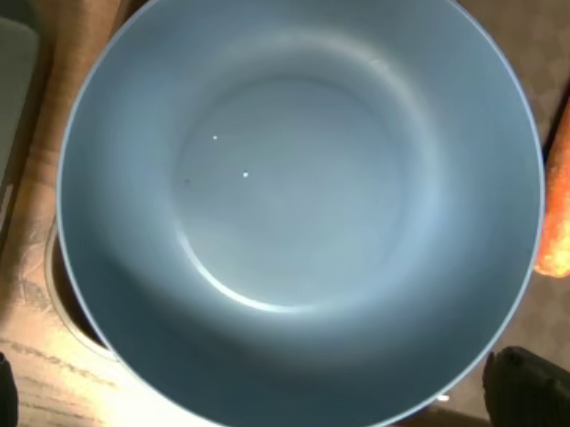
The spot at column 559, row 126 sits 0.268 meters from the camera.
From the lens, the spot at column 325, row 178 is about 0.255 meters away.
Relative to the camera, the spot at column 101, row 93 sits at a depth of 0.194 meters.
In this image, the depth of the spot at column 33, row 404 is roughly 0.244 meters.
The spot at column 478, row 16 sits 0.264 meters from the camera.
